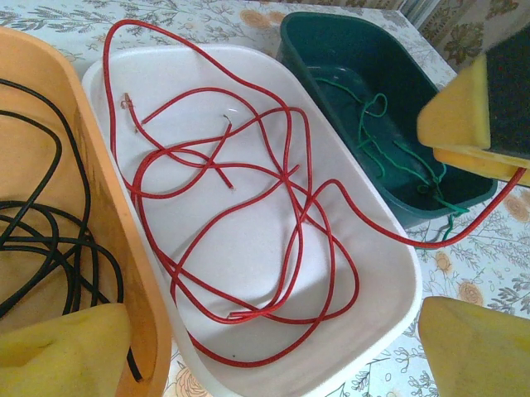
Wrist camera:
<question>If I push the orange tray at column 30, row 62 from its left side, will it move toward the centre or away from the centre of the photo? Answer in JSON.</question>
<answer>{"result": "toward the centre"}</answer>
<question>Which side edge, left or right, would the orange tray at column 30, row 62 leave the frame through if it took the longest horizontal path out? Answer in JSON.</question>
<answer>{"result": "right"}</answer>
